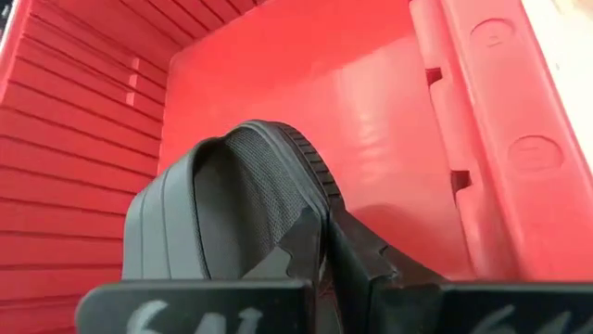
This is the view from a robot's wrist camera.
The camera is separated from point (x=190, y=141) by 41.4 cm.
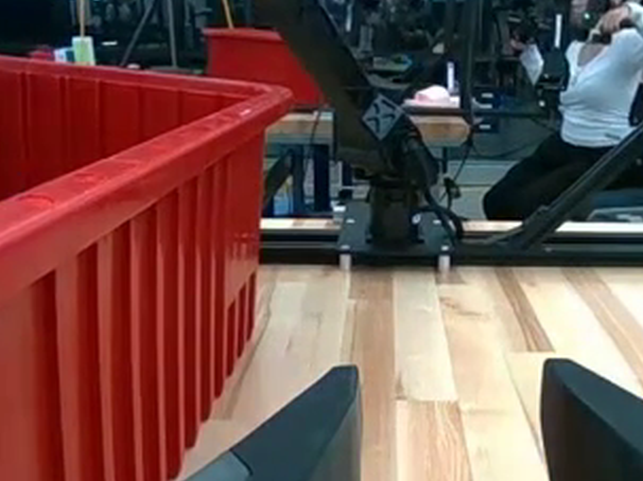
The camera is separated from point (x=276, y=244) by 81.4 cm.
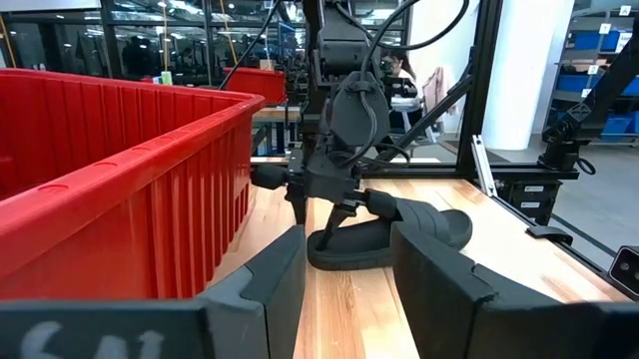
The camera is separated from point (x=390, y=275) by 42.5 cm.
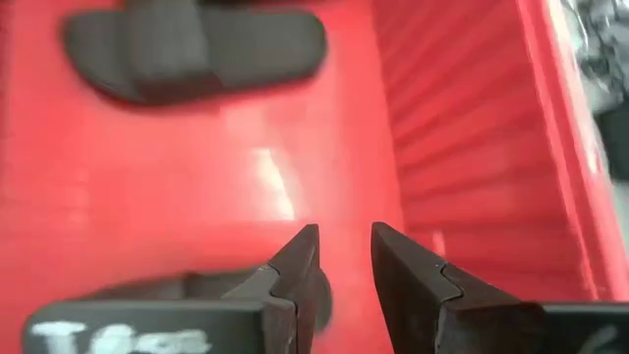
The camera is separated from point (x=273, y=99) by 36.0 cm.
